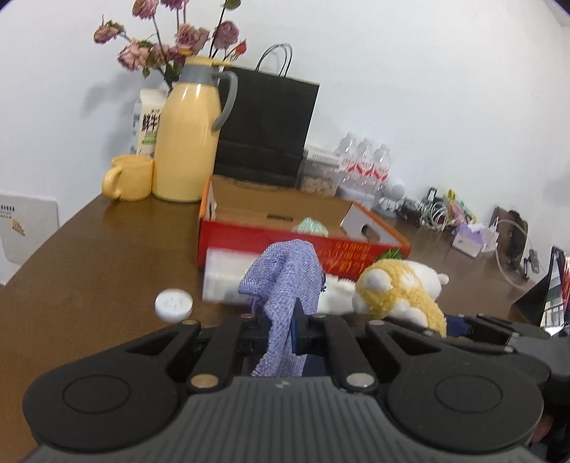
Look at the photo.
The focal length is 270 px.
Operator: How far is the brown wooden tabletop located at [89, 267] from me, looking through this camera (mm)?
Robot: 277mm
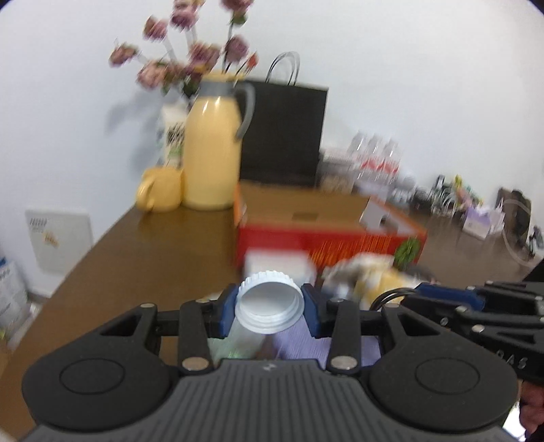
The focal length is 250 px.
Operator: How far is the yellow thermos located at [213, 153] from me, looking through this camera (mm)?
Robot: 530mm
